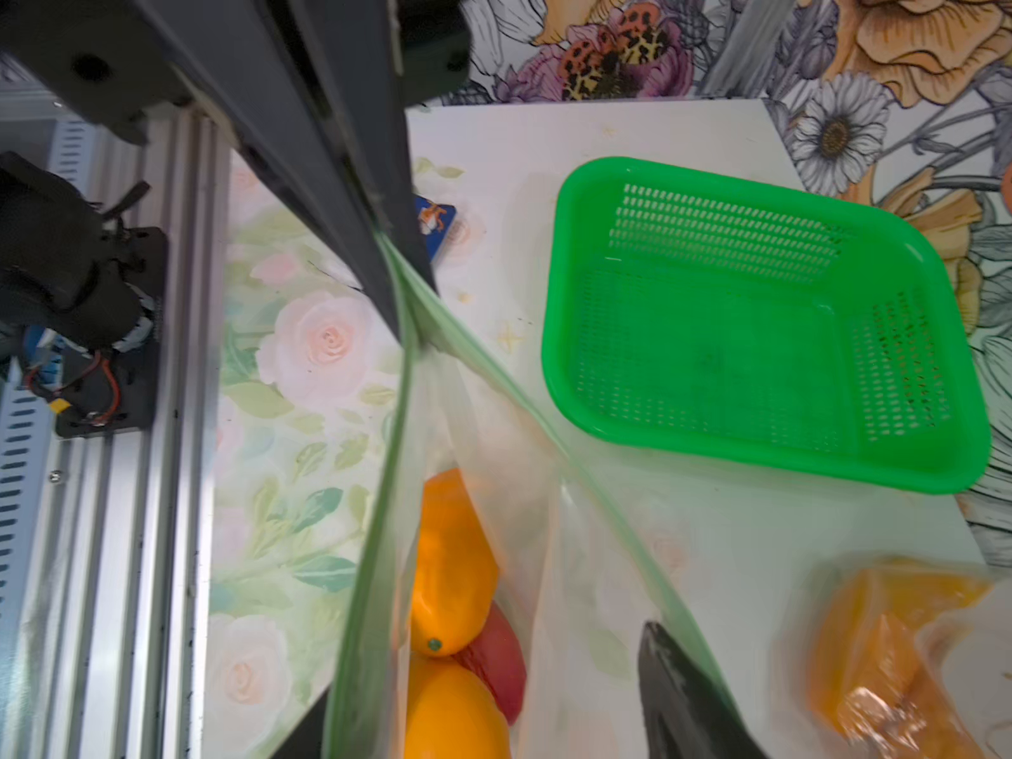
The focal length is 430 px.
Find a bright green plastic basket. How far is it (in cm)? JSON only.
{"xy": [754, 329], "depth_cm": 45.7}
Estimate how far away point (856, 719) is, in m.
0.294
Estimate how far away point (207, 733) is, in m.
0.305
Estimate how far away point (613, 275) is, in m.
0.460
